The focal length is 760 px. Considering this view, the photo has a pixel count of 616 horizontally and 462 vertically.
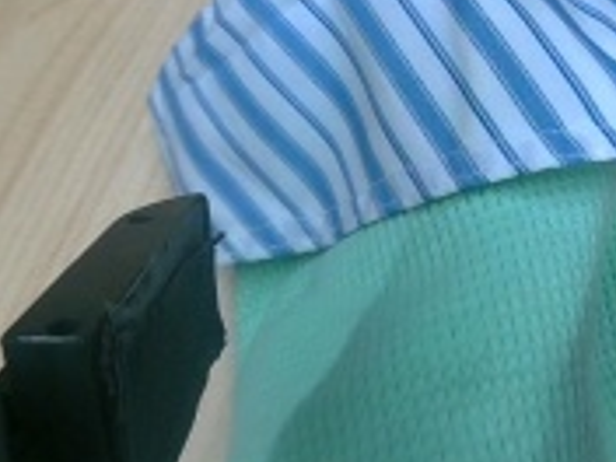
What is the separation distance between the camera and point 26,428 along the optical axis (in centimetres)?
7.6

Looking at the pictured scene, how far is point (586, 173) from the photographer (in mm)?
138

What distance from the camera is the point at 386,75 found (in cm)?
15.8

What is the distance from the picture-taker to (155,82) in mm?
203

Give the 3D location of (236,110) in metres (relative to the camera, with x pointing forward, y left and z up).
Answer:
(0.182, 0.016, 0.028)

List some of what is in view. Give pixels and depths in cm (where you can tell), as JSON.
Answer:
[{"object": "blue-white striped cloth", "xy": [432, 50], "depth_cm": 15.5}, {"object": "mint-green mesh cloth", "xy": [502, 432]}]

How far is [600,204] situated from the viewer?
0.134 metres

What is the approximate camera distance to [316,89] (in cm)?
17.1

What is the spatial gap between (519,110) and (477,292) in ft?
0.123

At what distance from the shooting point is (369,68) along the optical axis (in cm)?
16.1

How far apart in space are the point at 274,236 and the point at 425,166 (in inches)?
1.61

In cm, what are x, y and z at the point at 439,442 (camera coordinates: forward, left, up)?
(12.4, -2.2, -3.6)

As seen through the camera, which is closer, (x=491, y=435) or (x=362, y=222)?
(x=491, y=435)

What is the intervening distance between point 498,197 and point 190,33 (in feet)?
0.315

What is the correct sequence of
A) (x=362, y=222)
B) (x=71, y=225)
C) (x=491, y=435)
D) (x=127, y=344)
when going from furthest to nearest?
(x=71, y=225), (x=362, y=222), (x=491, y=435), (x=127, y=344)

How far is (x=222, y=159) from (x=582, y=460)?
10.6cm

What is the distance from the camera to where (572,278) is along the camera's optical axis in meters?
0.130

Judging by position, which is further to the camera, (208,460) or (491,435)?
(208,460)
